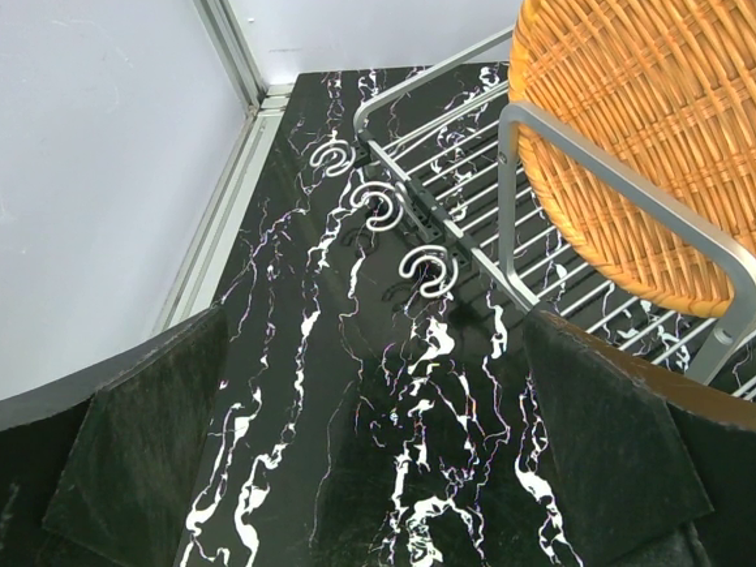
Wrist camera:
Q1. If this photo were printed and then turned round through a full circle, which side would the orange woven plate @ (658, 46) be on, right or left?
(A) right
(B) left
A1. (A)

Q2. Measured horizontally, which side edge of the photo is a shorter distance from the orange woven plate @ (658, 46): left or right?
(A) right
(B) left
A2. (A)

